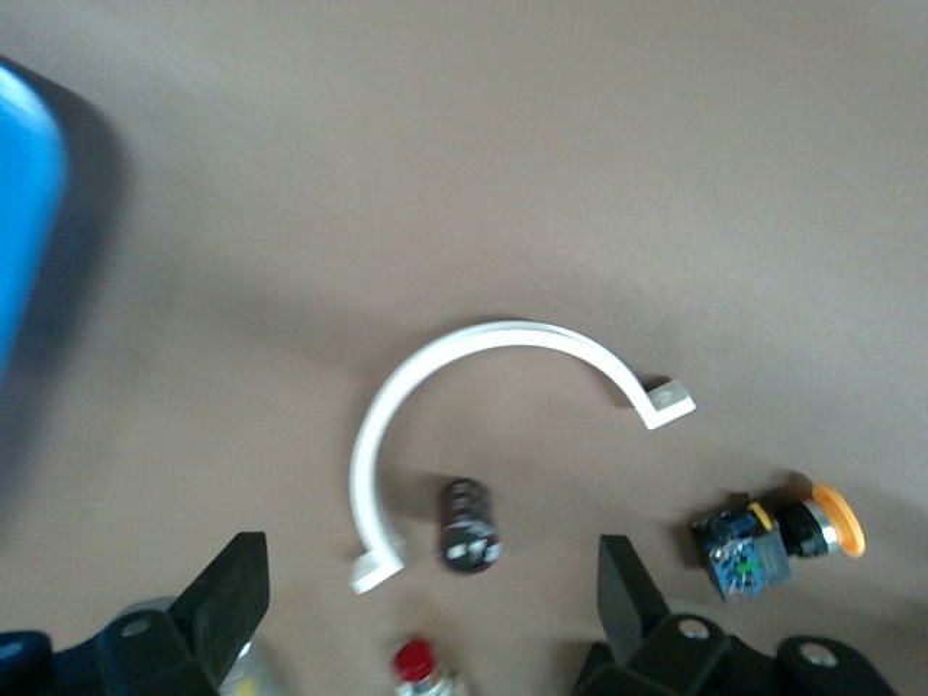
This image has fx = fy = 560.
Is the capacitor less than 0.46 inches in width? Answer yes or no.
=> No.
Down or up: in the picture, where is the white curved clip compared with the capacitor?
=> up
